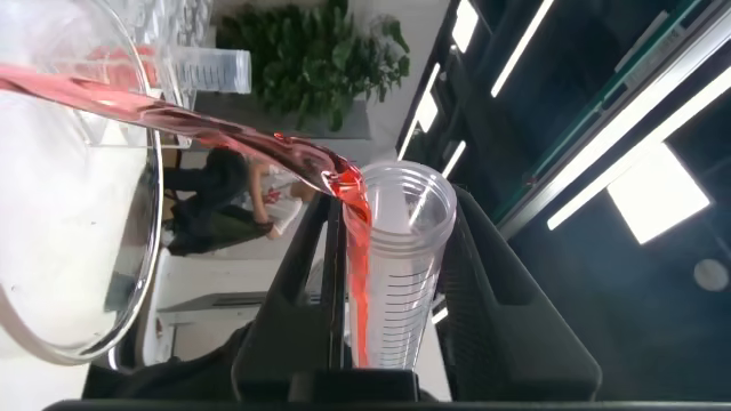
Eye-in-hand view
Estimate the distance from the camera to point <563, 146>. I need it in m. No need to be exact.

2.9

Report the depth value at point <649, 192>. I need it in m. No need to be exact.

2.5

Camera-to-point <612, 111> range? I need it in m. No need to be exact.

2.4

